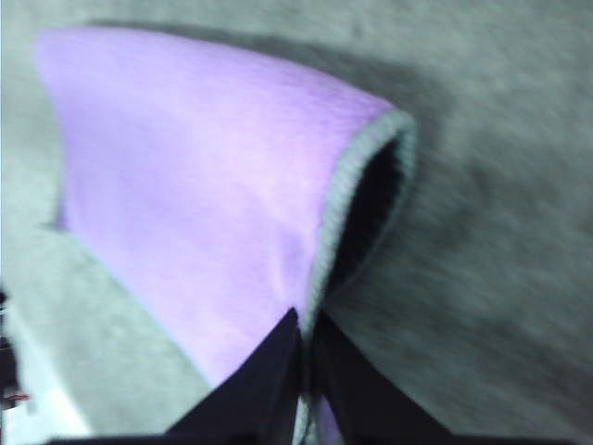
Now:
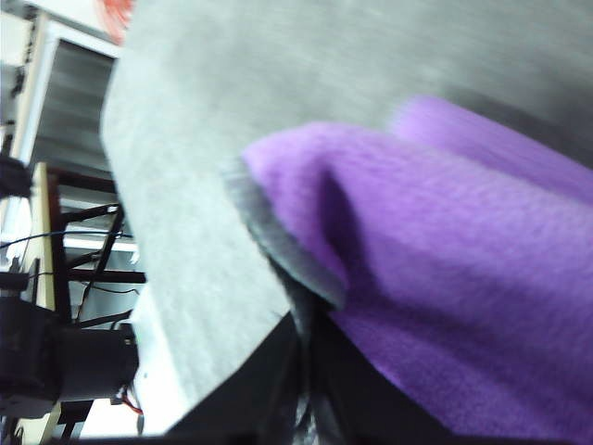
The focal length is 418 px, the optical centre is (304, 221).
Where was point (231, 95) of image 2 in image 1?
[10, 106]
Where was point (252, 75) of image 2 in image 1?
[16, 83]
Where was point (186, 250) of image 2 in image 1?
[16, 244]
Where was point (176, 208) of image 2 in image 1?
[4, 218]
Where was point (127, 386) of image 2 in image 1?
[11, 384]
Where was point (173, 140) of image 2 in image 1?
out of view
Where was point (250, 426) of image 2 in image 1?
on the gripper
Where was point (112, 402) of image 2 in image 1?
[6, 406]
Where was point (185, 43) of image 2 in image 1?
out of view
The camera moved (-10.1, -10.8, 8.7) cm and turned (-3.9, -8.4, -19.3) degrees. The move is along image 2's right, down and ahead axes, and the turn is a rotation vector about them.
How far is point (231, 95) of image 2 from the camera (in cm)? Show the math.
Same point in image 1: (10, 106)
Lens distortion: small
With the camera's turn undone = (10, 106) rotated by (3.9, 8.4, 19.3) degrees = (140, 9)
Disparity in x = 140 − 231 = -91 px
Pixels from centre = 140 − 304 = -164 px
Depth = (focal length × move right − pixels from centre × move ahead) / disparity = (418 × (-10.1) − (-164) × 8.7) / (-91) = (-4221.8 − (-1426.8)) / (-91) = -2795 / (-91) = 30.7 cm
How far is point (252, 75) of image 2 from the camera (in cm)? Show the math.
Same point in image 1: (16, 83)
Lens distortion: small
With the camera's turn undone = (16, 83) rotated by (3.9, 8.4, 19.3) degrees = (152, -12)
Disparity in x = 152 − 252 = -100 px
Pixels from centre = 152 − 304 = -152 px
Depth = (focal length × move right − pixels from centre × move ahead) / disparity = (418 × (-10.1) − (-152) × 8.7) / (-100) = (-4221.8 − (-1322.4)) / (-100) = -2899.4 / (-100) = 29.0 cm
